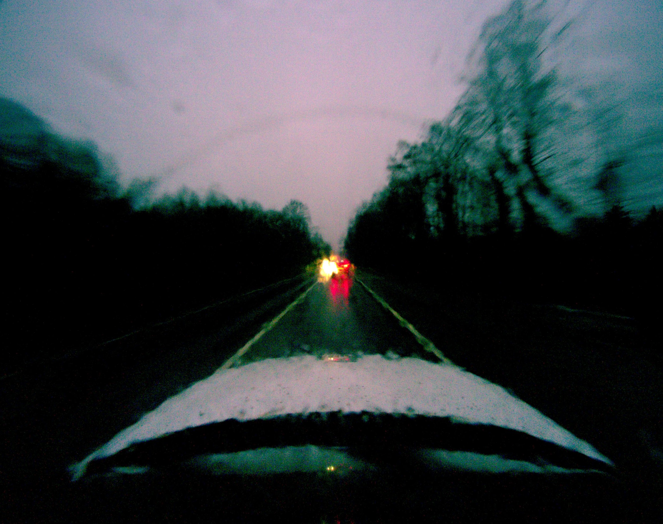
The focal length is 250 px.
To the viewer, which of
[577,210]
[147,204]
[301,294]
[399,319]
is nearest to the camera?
[399,319]

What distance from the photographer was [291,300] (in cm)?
882

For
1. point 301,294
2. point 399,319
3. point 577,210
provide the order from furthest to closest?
point 577,210, point 301,294, point 399,319

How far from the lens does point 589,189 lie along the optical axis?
12.9m

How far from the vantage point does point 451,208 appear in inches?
924

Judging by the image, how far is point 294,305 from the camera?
9.24 m

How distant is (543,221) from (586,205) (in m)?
1.98

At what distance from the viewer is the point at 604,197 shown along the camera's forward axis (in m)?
14.6

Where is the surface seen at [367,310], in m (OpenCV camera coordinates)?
(0.98, 1.53, 7.66)

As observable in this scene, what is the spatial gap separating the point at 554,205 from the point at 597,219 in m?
1.80

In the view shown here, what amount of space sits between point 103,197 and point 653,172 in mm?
31113

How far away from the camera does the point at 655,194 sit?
12669 mm

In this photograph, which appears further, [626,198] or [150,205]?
[150,205]

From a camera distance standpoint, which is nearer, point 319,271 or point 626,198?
point 626,198

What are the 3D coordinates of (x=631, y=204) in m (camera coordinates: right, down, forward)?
(14.63, -2.74, 12.30)

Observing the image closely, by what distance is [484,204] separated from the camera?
15406 millimetres

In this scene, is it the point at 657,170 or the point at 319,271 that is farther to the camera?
the point at 319,271

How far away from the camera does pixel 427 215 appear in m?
28.4

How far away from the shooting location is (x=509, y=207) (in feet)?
49.4

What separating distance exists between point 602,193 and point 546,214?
4874 millimetres

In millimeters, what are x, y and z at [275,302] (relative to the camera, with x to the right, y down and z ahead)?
(-2445, 1652, 10011)

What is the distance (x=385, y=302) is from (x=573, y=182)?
43.1ft

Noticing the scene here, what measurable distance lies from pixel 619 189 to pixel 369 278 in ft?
55.1
